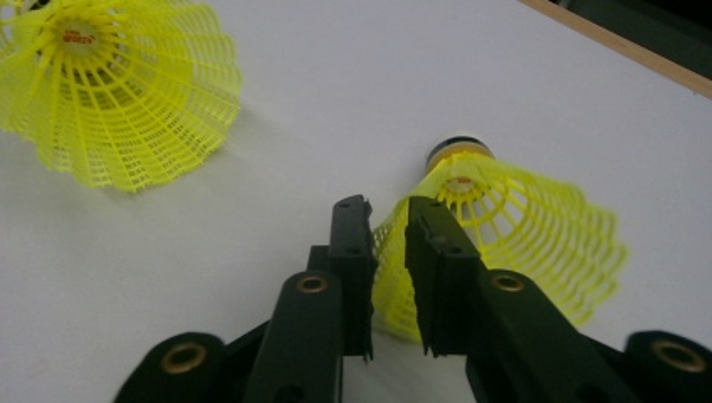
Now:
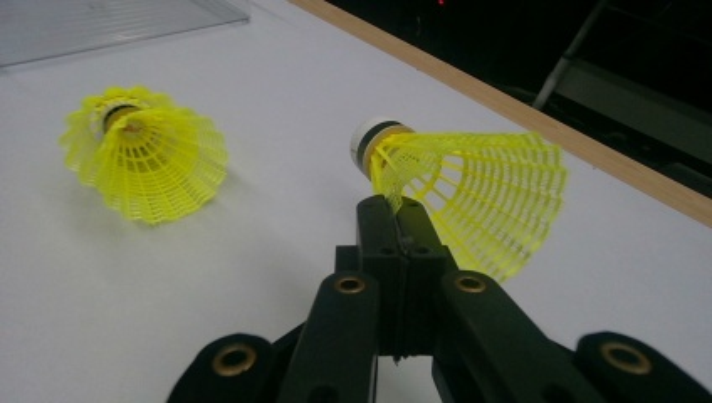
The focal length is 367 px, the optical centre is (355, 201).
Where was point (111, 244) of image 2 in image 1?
[67, 226]
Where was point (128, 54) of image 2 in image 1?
out of view
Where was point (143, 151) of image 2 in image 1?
[104, 77]
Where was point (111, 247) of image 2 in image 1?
[67, 232]
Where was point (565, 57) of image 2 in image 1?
out of view
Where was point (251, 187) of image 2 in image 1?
[273, 128]
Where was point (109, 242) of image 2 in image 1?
[63, 224]
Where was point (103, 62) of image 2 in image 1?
out of view
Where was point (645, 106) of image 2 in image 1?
[662, 33]
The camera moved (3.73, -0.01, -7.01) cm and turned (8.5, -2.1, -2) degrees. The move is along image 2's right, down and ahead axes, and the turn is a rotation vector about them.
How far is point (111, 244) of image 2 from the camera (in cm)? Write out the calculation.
Match in image 1: (67, 226)
Lens distortion: small
Corrected for the turn = (67, 226) rotated by (-8.5, 2.1, 2) degrees = (81, 270)
Disparity in x = 81 - 111 = -30 px
Pixels from centre = 81 - 355 = -274 px
Depth = (focal length · move right - pixels from centre · move ahead) / disparity = (367 · 3.73 - (-274) · (-7.01)) / (-30) = (1368.91 - 1920.74) / (-30) = -551.83 / (-30) = 18.4 cm
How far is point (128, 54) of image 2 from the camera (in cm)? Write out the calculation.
Match in image 1: out of view, so can't triangulate
Depth ≈ 31.0 cm
